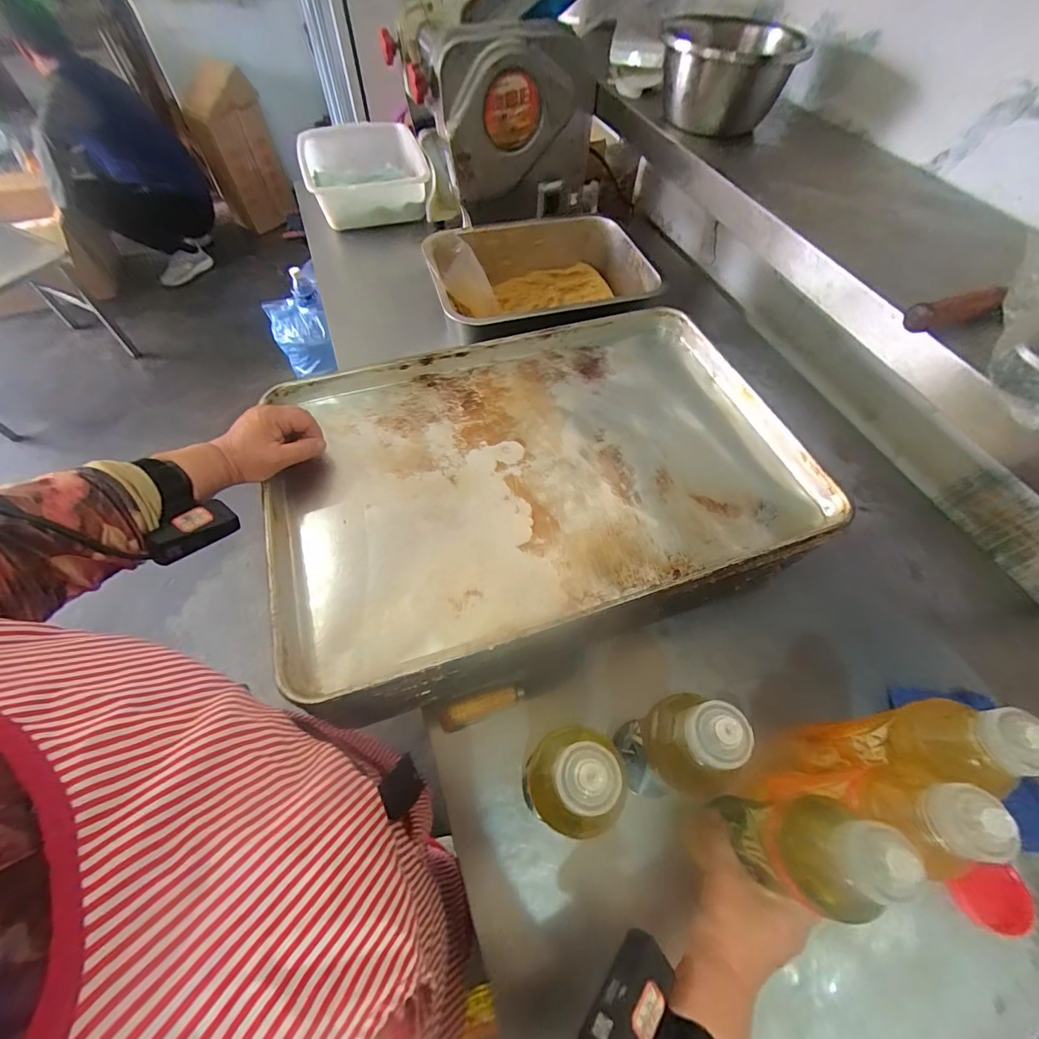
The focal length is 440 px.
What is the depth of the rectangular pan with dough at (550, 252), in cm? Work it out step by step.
Endpoints: (438, 298), (648, 258)
Actual span ≈ 35.6 cm
Span in pixels = √((648 − 438)² + (298 − 258)²) = 214 px
Distance = focal length × actual span / span in pixels = 440 × 35.6 / 214 = 73.2 cm
